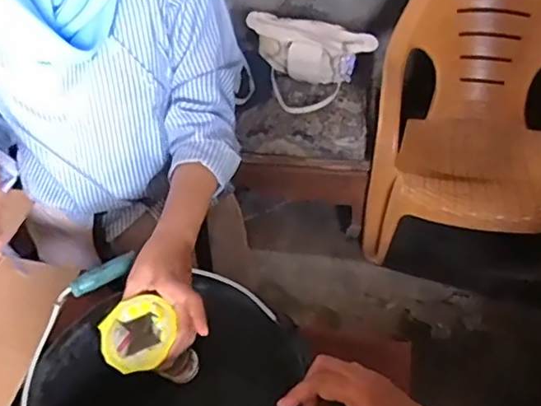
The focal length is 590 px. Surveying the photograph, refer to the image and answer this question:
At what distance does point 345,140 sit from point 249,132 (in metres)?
0.269

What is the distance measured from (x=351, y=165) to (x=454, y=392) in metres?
0.652

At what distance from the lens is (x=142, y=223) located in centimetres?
88.0

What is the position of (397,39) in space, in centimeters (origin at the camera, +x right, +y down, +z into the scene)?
(36.2, -46.6, 166.2)

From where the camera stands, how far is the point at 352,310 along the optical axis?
1676 mm

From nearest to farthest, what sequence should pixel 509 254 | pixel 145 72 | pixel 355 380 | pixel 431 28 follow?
1. pixel 355 380
2. pixel 145 72
3. pixel 509 254
4. pixel 431 28

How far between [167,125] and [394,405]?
1.441ft

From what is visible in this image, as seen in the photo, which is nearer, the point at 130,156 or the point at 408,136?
the point at 130,156

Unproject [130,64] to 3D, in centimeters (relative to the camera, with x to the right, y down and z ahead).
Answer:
(-17.2, -17.0, 71.8)

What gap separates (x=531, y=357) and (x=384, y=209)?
1.778 ft

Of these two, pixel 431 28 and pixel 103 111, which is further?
pixel 431 28

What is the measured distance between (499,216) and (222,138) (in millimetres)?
990

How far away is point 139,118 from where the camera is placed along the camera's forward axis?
0.748m

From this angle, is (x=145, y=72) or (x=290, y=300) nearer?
(x=145, y=72)

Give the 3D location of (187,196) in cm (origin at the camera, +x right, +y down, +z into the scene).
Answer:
(-9.6, -0.8, 68.1)

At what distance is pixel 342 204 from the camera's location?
1.743 meters

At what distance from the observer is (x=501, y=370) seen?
1.553m

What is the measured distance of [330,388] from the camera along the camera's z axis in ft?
1.685

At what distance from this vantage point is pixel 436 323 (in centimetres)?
163.2

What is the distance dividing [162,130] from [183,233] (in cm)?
18.8

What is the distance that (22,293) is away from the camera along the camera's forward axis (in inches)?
30.48

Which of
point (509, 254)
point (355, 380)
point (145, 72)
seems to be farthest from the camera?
point (509, 254)

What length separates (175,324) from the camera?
1.874 ft
